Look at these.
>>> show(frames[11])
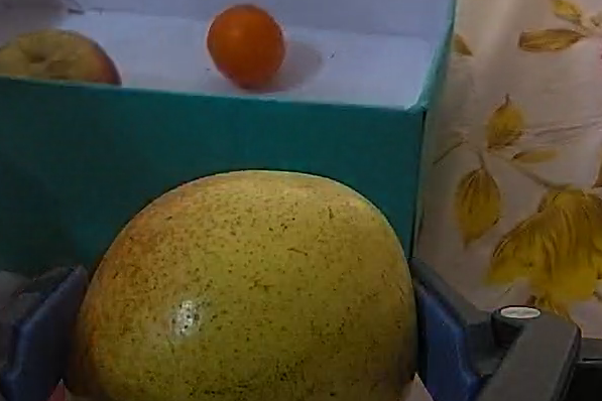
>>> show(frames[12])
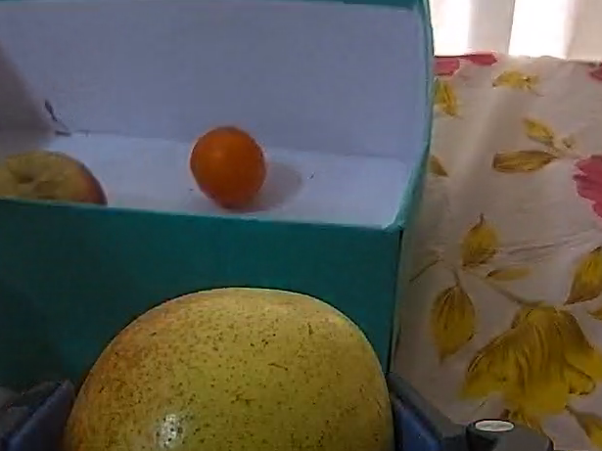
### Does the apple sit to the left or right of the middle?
left

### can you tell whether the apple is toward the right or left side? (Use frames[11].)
left

